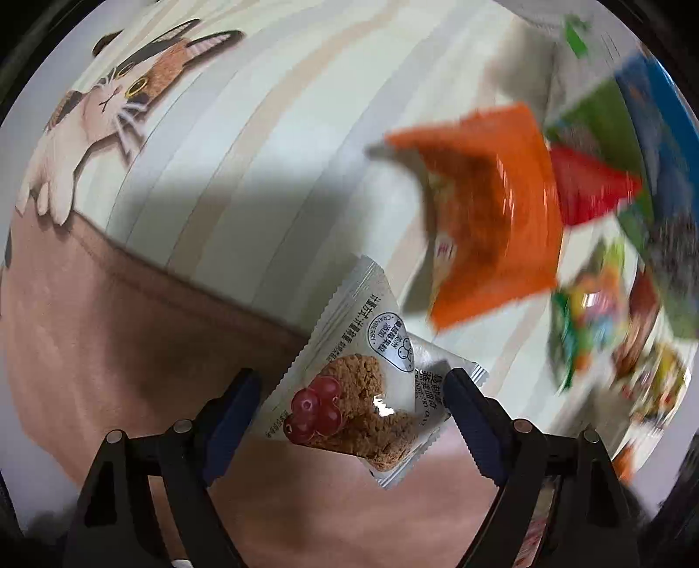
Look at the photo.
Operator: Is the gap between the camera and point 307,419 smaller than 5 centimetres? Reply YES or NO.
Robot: NO
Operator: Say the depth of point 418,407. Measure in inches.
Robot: 3.8 inches
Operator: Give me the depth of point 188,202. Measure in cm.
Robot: 10.3 centimetres
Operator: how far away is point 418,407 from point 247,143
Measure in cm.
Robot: 13.9 centimetres
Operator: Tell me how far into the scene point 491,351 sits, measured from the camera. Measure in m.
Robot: 0.146 metres
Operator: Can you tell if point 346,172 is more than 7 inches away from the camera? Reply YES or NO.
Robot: NO
